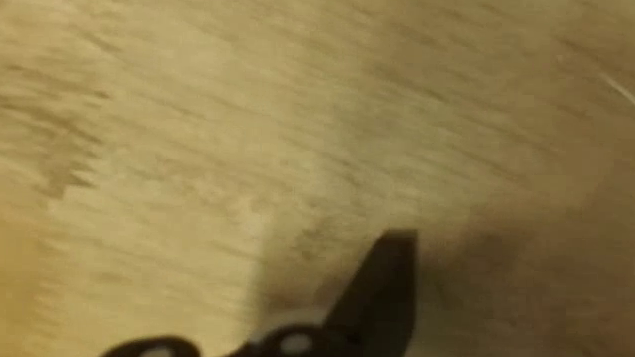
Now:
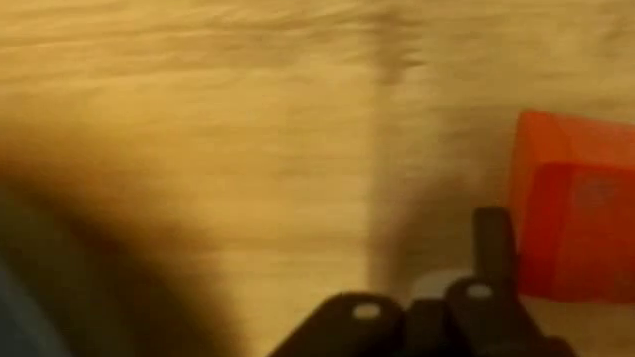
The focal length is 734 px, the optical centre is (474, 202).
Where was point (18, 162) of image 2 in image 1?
out of view
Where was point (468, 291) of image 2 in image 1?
on the gripper
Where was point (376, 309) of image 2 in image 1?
on the gripper
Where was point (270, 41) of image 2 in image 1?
out of view
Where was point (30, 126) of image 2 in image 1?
out of view
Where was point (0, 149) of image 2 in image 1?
out of view
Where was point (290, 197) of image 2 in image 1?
out of view
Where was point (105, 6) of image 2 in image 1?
out of view
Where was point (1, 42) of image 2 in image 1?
out of view
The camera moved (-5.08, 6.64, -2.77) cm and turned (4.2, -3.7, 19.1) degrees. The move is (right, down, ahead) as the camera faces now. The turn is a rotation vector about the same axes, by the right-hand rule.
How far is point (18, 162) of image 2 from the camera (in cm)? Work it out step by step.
Same point in image 1: out of view, so can't triangulate
Depth by eye ≈ 19.4 cm
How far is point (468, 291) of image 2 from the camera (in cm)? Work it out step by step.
Same point in image 1: it moves with the camera, so can't triangulate
Depth by eye ≈ 12.5 cm
